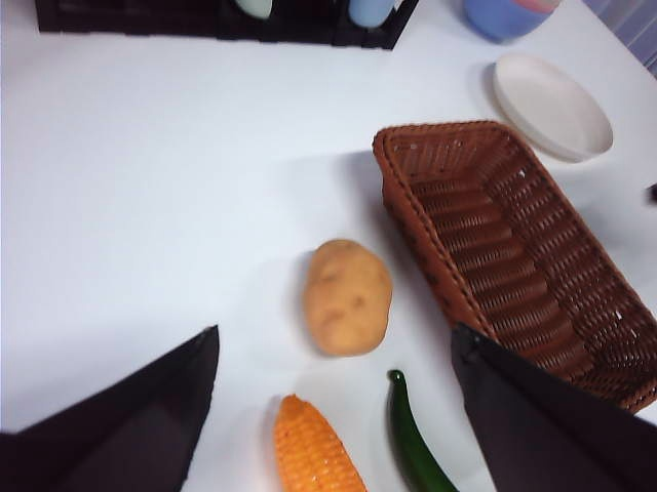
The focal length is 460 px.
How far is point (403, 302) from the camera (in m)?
0.410
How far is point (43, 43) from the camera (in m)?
0.423
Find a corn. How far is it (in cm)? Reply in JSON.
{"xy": [312, 457], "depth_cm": 27.0}
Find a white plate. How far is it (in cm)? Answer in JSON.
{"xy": [551, 106], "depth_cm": 69.2}
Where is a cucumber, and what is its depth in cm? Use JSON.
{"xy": [415, 447], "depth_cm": 31.6}
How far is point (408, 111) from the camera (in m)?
0.570
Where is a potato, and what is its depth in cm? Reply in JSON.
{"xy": [348, 298], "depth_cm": 31.6}
